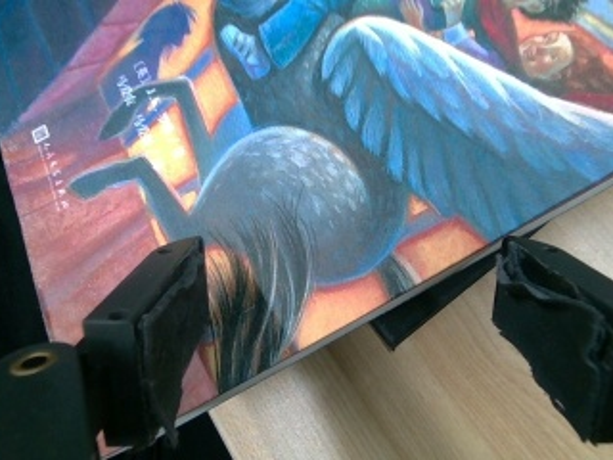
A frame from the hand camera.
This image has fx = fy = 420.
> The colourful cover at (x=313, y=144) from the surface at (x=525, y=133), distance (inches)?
2.2
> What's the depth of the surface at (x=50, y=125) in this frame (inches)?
5.9
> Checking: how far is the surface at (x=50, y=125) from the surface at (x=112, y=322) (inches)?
4.7
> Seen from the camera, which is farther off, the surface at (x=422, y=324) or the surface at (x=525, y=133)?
surface at (x=422, y=324)
